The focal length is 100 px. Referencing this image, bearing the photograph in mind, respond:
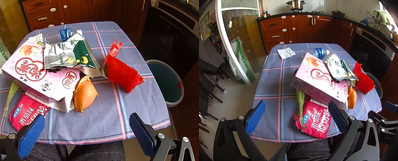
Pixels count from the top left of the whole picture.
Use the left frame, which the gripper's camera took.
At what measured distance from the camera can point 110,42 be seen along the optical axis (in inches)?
16.37

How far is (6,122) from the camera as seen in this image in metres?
0.179

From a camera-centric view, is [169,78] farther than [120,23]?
No

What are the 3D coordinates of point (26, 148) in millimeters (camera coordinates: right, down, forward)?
(-58, 56, 54)

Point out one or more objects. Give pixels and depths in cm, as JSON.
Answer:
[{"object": "glossy red plastic bag", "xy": [121, 73], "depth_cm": 24.3}, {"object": "glossy pink cardboard box", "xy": [35, 71], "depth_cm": 20.1}, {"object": "silvery foil wrapper", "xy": [68, 55], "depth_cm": 24.7}]

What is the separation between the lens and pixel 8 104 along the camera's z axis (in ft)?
0.570

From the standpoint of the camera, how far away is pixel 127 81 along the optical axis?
0.813 feet

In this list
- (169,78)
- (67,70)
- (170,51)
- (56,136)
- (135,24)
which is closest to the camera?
(56,136)

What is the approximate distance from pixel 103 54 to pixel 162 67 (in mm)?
318

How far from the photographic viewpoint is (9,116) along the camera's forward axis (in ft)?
0.634

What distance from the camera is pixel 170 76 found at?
1.406ft

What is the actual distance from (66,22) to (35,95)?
1.248 meters

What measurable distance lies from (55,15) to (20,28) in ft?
1.573

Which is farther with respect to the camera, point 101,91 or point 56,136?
point 101,91

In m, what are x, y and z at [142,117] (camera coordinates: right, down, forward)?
(0.109, 0.088, 0.226)

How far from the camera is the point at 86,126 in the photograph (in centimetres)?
20.7

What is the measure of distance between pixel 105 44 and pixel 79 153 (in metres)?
0.397

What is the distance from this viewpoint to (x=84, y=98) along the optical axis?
22.3cm
